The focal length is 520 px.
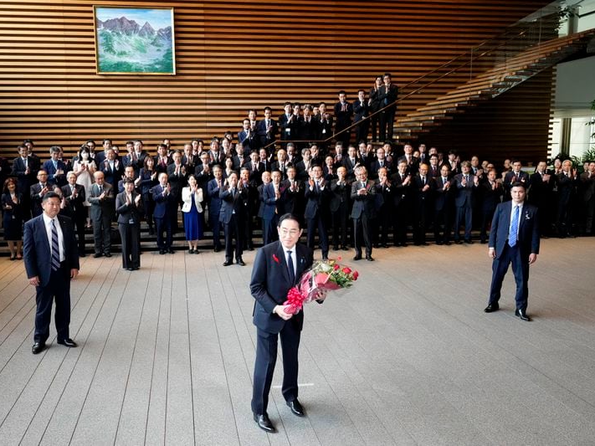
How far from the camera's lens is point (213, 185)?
32.1 ft

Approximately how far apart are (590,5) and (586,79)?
9.48ft

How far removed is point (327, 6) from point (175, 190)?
7.30m

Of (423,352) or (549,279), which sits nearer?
(423,352)

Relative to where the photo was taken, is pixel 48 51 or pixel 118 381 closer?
pixel 118 381

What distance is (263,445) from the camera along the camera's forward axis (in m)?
3.49

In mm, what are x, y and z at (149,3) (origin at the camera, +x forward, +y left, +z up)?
(12971, 3728, 5517)

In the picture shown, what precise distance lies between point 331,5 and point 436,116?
4143 millimetres

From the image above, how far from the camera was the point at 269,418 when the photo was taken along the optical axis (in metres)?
3.77

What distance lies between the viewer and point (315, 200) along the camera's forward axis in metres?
9.60

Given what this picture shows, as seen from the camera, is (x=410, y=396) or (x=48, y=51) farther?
(x=48, y=51)

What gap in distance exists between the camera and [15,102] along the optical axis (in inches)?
504

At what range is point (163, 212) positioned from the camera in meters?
9.72

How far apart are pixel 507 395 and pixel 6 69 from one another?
43.7ft

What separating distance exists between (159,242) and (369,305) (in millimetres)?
4837

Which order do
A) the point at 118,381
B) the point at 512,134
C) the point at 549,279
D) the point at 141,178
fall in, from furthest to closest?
1. the point at 512,134
2. the point at 141,178
3. the point at 549,279
4. the point at 118,381

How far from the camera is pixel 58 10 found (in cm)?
1269

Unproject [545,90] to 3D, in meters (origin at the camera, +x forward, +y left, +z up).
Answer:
(15.43, -7.35, 3.92)

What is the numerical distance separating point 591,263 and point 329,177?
4944 mm

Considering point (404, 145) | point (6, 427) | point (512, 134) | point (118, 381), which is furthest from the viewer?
point (512, 134)

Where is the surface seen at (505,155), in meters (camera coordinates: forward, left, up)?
(15.48, -6.20, 2.02)

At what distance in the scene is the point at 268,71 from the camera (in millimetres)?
13999

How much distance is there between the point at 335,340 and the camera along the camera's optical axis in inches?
213
